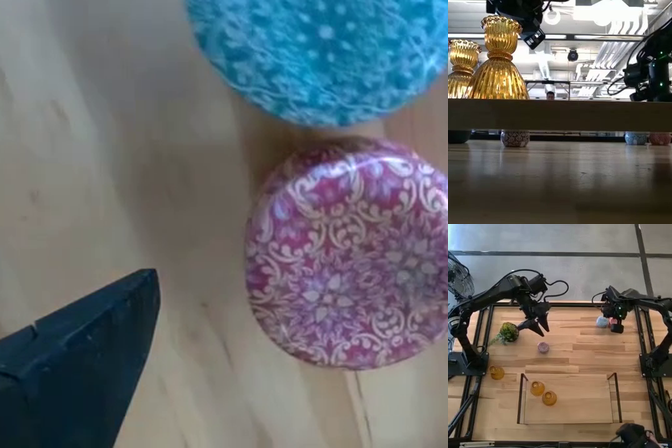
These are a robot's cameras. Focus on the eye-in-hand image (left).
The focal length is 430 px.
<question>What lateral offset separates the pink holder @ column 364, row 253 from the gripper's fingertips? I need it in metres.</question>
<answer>right: 0.010 metres</answer>
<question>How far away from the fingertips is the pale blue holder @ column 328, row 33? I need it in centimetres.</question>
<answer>5.9 centimetres</answer>
